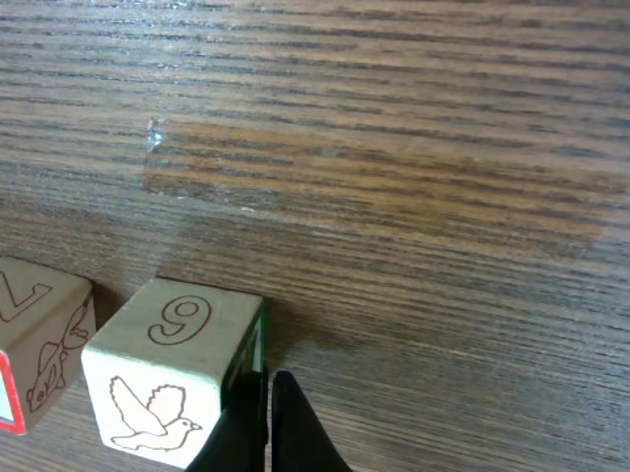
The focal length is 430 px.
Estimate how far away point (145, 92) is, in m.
0.088
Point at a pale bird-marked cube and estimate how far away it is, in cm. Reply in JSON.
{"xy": [175, 346], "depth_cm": 8.6}
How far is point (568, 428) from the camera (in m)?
0.095
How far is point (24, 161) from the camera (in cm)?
10.4
